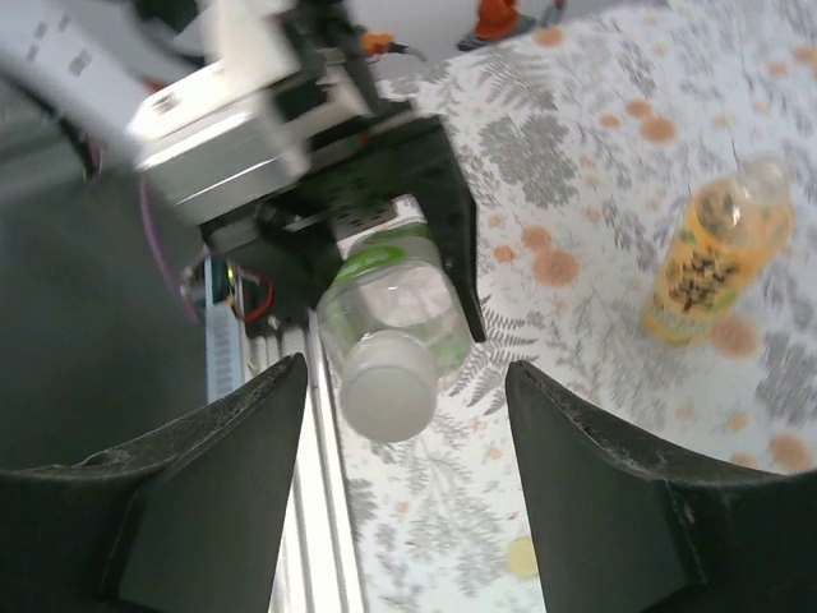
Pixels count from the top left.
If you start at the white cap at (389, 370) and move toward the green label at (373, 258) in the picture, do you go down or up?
Up

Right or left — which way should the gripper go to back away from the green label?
Right

